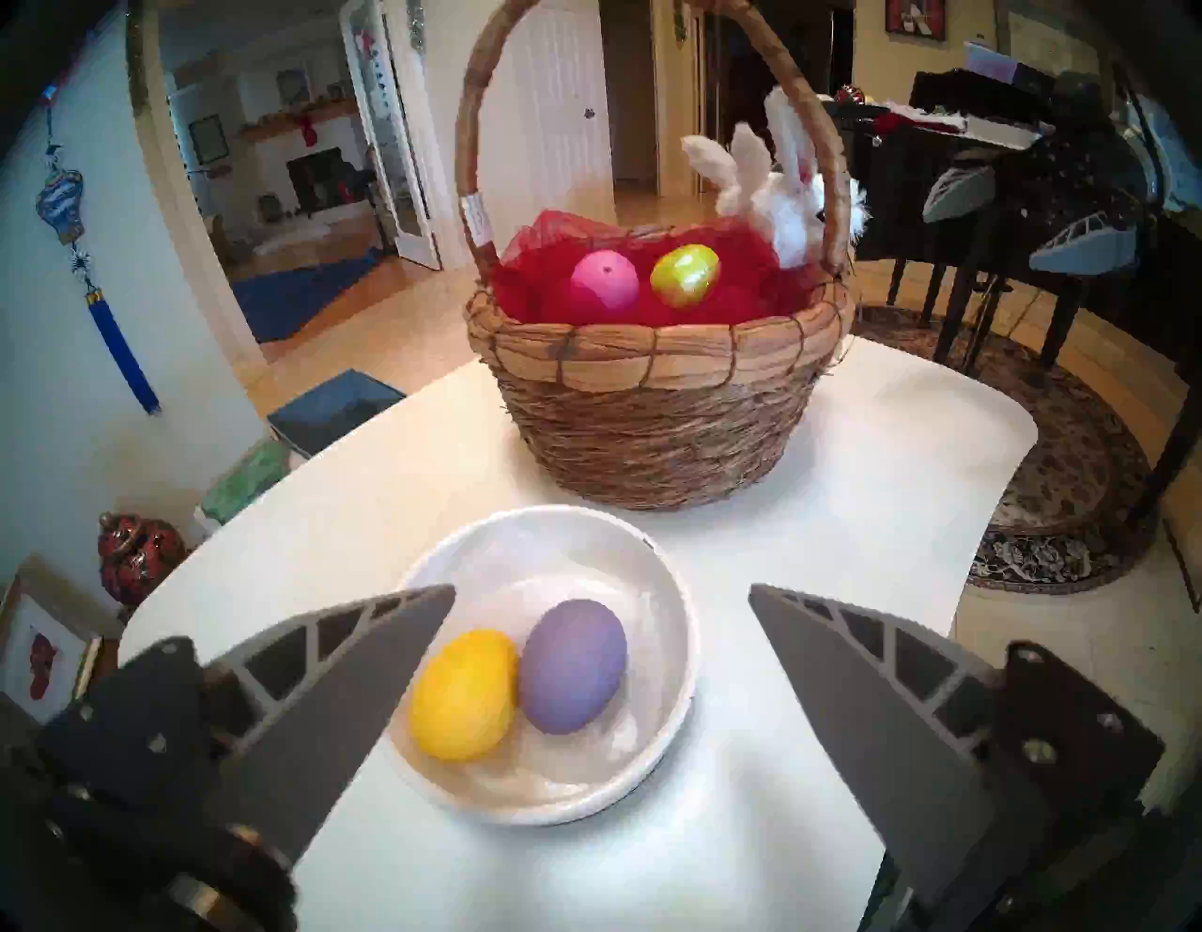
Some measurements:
Edge to edge, the yellow-green egg at (685, 273) spans 4.1 centimeters.
Edge to edge, the purple egg at (575, 665) spans 4.1 centimeters.
In this image, the depth of the yellow-green egg at (685, 273) is roughly 25.8 centimeters.
Measured from the camera, the closer of the purple egg at (575, 665) and the white bowl is the purple egg.
Measured in 3D, the distance from the yellow-green egg at (685, 273) to the basket at (657, 424) is 9.4 centimeters.
Out of the white plush bunny and the yellow egg at (461, 693), closest to the camera is the yellow egg.
